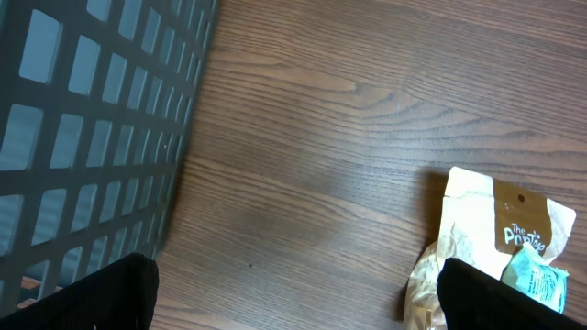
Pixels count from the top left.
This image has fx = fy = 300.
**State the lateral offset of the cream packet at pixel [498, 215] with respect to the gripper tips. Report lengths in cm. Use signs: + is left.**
-17.7

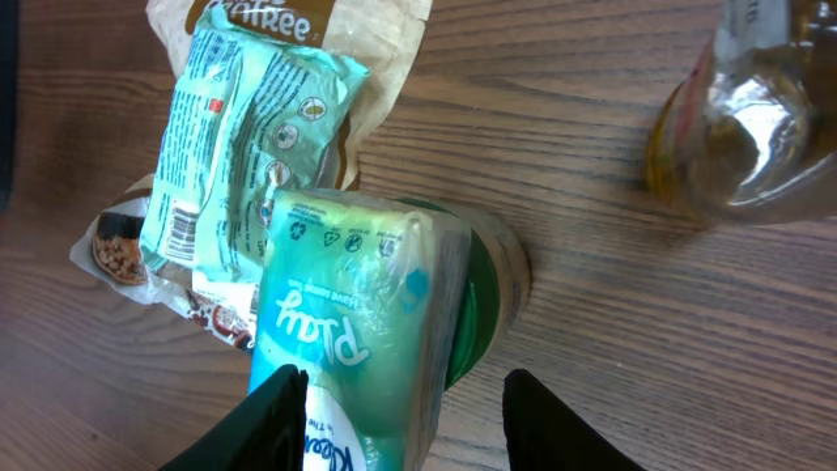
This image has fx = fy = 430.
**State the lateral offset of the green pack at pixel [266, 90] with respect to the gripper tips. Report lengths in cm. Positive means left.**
+6.3

